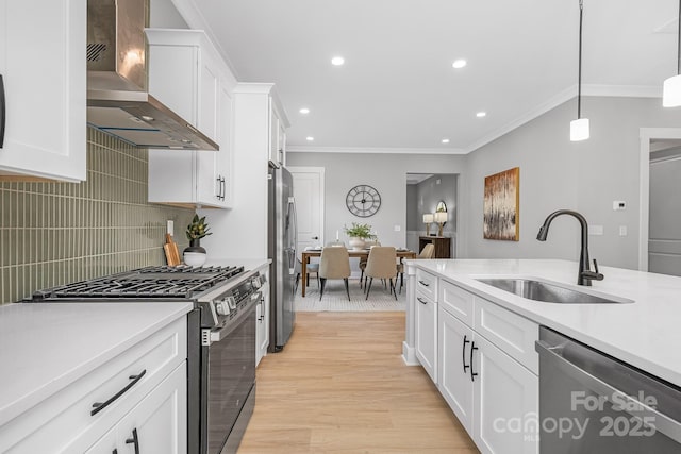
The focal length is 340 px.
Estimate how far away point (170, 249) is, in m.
2.303
